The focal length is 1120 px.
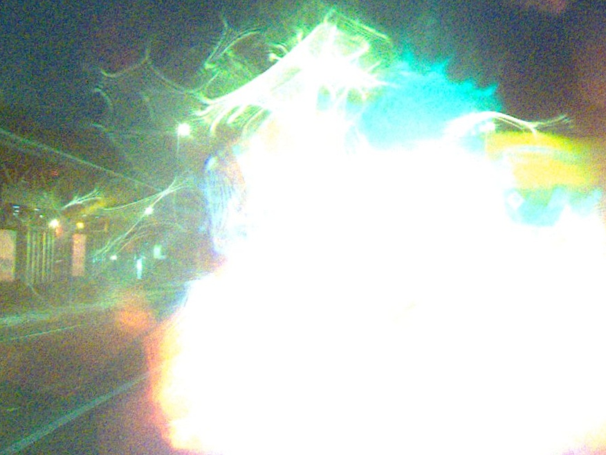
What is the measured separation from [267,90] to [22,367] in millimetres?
9733

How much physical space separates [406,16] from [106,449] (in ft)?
15.3

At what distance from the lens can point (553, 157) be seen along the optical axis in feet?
161

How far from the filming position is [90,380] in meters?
14.3

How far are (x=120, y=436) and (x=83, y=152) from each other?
1797 inches

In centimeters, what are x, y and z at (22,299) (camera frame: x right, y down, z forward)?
(-656, 163, 2761)

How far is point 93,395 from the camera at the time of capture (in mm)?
12483

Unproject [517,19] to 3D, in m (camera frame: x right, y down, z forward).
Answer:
(9.41, -8.75, 48.52)

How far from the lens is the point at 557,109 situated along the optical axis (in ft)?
161

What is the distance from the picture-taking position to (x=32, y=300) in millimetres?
30208

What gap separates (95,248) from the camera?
139ft

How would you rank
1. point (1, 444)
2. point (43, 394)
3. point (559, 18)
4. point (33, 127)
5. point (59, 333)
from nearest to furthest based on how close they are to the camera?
point (1, 444)
point (43, 394)
point (59, 333)
point (33, 127)
point (559, 18)

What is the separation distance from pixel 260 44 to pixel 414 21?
18.1 meters

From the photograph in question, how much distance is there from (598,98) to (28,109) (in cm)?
2366

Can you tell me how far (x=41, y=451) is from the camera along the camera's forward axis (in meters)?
9.25

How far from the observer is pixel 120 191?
186ft

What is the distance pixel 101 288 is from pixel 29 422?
26.2 m

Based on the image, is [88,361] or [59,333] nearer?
[88,361]

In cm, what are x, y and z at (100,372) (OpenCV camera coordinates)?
(-266, 185, 1534)

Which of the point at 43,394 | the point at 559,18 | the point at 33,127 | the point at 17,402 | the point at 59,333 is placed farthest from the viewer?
the point at 559,18

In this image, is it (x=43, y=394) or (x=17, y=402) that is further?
(x=43, y=394)

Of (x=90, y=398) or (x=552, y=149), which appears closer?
(x=90, y=398)

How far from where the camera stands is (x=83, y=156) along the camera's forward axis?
5428cm
